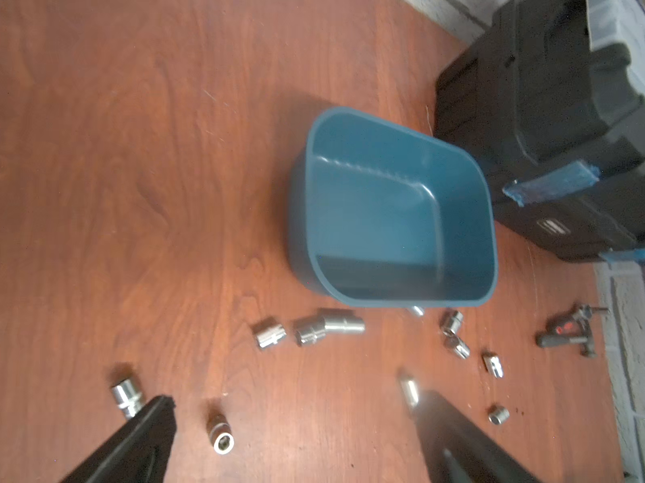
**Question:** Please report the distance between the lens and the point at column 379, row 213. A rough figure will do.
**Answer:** 334 mm.

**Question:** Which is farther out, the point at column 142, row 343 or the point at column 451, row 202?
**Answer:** The point at column 451, row 202.

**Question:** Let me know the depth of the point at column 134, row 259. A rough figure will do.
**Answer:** 201 mm.

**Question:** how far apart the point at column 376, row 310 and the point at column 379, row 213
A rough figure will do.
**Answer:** 107 mm.

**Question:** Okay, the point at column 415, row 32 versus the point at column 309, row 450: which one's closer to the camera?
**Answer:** The point at column 309, row 450.

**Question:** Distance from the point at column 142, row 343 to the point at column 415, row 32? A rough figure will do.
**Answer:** 528 mm.

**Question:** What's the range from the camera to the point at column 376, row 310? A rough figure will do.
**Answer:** 314 mm.

